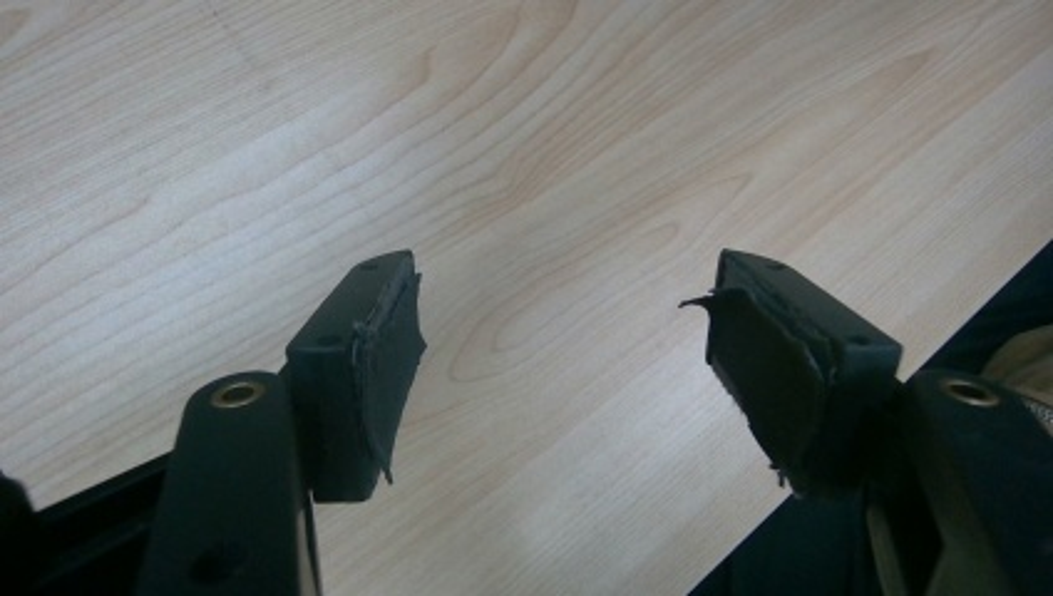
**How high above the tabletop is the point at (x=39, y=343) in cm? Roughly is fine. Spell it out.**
zero centimetres

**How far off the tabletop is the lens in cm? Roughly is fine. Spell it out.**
twenty-three centimetres

